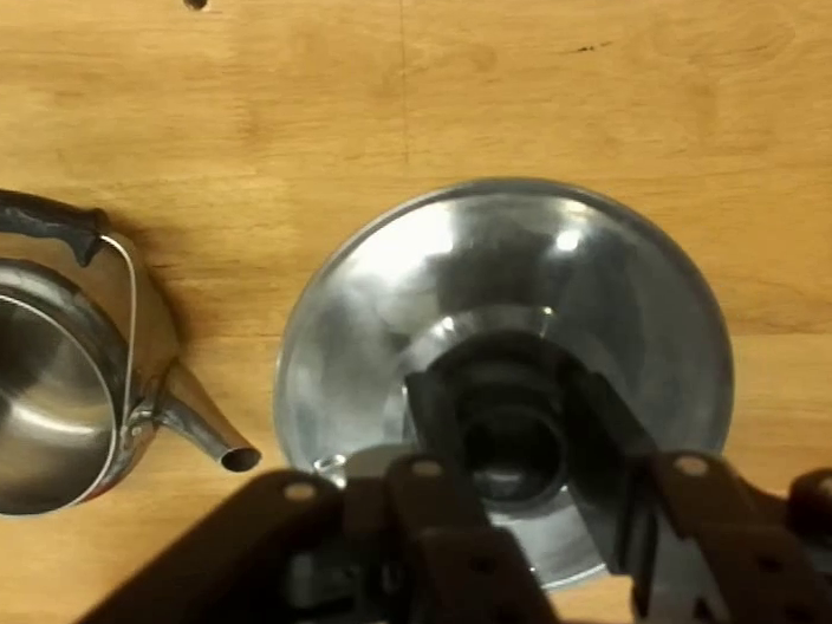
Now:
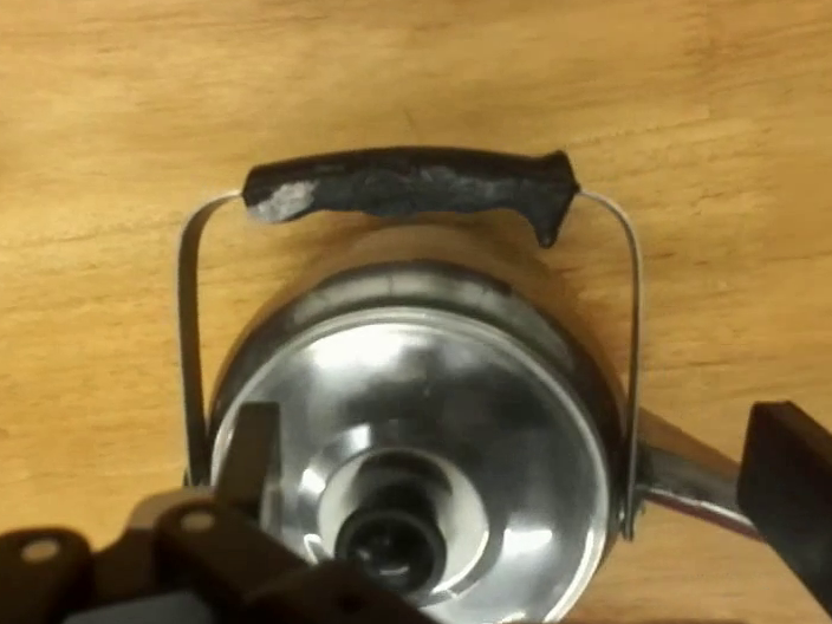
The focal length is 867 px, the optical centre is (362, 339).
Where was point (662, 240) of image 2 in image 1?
[231, 251]
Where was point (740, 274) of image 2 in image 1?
[281, 279]
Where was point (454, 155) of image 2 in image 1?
[29, 201]
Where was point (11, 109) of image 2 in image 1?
out of view
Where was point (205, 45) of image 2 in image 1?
out of view
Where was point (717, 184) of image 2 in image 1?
[263, 218]
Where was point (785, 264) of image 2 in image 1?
[309, 274]
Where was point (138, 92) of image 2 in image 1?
out of view
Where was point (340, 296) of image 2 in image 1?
out of view
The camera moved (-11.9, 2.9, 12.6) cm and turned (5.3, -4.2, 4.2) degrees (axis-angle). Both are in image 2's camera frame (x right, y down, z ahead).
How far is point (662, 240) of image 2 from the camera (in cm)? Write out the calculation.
In image 1: (231, 251)
Lens distortion: small
Corrected for the turn = (231, 251) rotated by (-5.3, 4.2, -4.2) degrees = (293, 339)
Parallax in x = 293 − 662 = -369 px
Pixels from centre = 293 − 362 = -69 px
Depth = (focal length × move right − pixels from centre × move ahead) / parallax = (867 × (-11.9) − (-69) × 12.6) / (-369) = (-10317.3 − (-869.4)) / (-369) = -9447.9 / (-369) = 25.6 cm
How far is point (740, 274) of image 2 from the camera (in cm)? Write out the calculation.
In image 1: (281, 279)
Lens distortion: small
Corrected for the turn = (281, 279) rotated by (-5.3, 4.2, -4.2) degrees = (344, 363)
Parallax in x = 344 − 740 = -396 px
Pixels from centre = 344 − 362 = -18 px
Depth = (focal length × move right − pixels from centre × move ahead) / parallax = (867 × (-11.9) − (-18) × 12.6) / (-396) = (-10317.3 − (-226.8)) / (-396) = -10090.5 / (-396) = 25.5 cm
